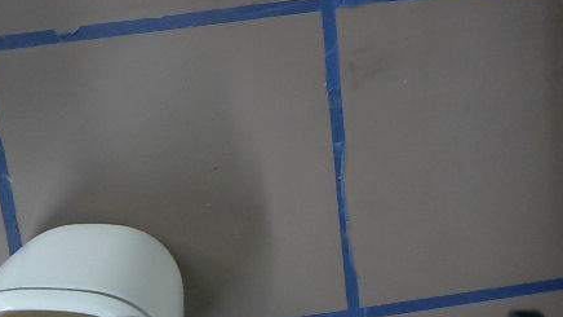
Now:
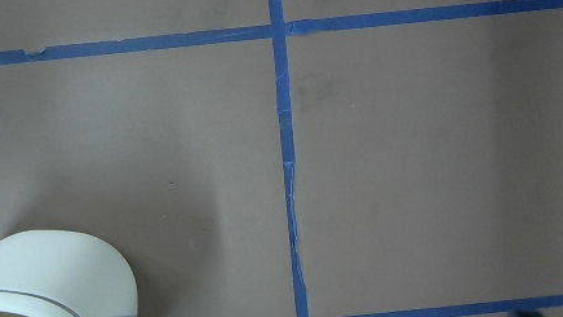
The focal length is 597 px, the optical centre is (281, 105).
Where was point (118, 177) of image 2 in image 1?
[158, 165]
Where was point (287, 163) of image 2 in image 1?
[337, 144]
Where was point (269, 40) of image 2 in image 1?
[318, 14]
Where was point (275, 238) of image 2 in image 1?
[325, 223]
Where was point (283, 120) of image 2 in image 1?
[333, 99]
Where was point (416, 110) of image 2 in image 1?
[470, 84]
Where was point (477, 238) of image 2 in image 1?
[532, 215]
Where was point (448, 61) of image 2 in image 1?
[503, 32]
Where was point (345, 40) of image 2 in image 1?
[397, 12]
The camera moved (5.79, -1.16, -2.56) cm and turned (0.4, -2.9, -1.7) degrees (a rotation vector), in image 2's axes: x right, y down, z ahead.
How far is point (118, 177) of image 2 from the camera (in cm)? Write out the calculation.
Match in image 1: (158, 165)
Lens distortion: small
Without the rotation = (158, 165) rotated by (-0.4, 2.9, 1.7) degrees = (187, 165)
Parallax in x = 187 - 118 = 69 px
Pixels from centre = 187 - 281 = -94 px
Depth = (focal length · move right - pixels from centre · move ahead) / parallax = (597 · 5.79 - (-94) · (-2.56)) / 69 = (3456.63 - 240.64) / 69 = 3215.99 / 69 = 46.6 cm
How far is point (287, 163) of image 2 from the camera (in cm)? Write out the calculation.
Match in image 1: (337, 144)
Lens distortion: small
Without the rotation = (337, 144) rotated by (-0.4, 2.9, 1.7) degrees = (366, 151)
Parallax in x = 366 - 287 = 79 px
Pixels from centre = 366 - 281 = 85 px
Depth = (focal length · move right - pixels from centre · move ahead) / parallax = (597 · 5.79 - 85 · (-2.56)) / 79 = (3456.63 - (-217.6)) / 79 = 3674.23 / 79 = 46.5 cm
